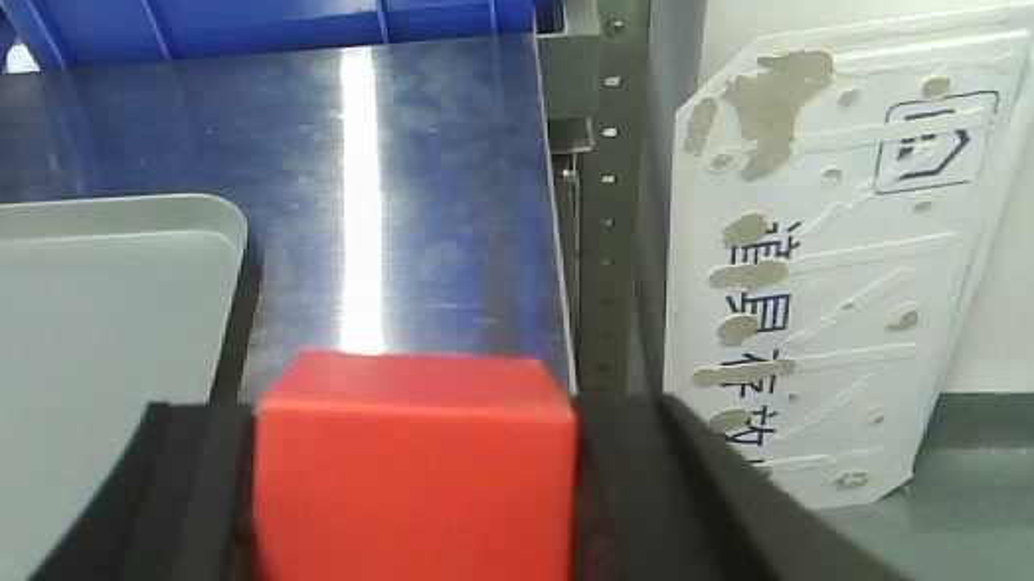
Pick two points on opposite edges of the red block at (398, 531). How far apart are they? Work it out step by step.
True size: about 3.2 cm
Opposite edges: (255, 529), (569, 534)
Size in pixels = sqrt((569 - 255)^2 + (534 - 529)^2) = 314 px
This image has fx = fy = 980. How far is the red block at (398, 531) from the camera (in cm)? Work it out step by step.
Distance from the camera = focal length * true size / size in pixels = 980 * 3.2 / 314 = 10.0 cm
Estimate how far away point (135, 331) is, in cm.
42.1
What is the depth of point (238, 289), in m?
0.437
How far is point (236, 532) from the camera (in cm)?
9.5
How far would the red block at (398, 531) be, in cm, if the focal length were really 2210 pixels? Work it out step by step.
Distance from the camera = focal length * true size / size in pixels = 2210 * 3.2 / 314 = 22.5 cm
